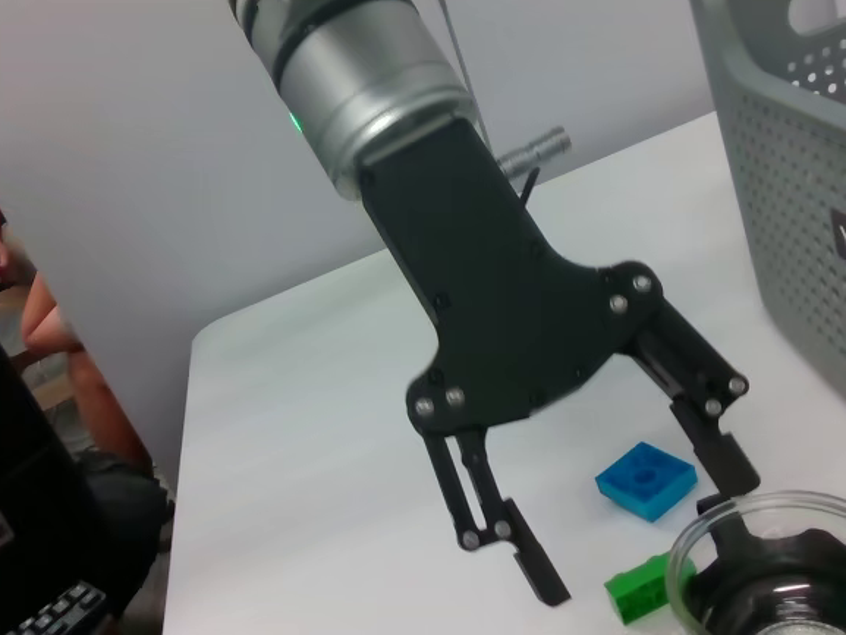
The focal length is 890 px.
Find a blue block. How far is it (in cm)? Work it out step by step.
Position in the image: (648, 480)
Edge pixels: (620, 503), (676, 459)
Apparent size = √((676 − 620)² + (503 − 459)²) = 71 px
Real size ≈ 3.4 cm
Depth = focal length × real size / apparent size = 890 × 3.4 / 71 = 42.6 cm
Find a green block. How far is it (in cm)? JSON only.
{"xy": [638, 590], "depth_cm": 35.4}
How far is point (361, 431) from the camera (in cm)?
53.5
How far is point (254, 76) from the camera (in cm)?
69.9
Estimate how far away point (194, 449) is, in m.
0.590
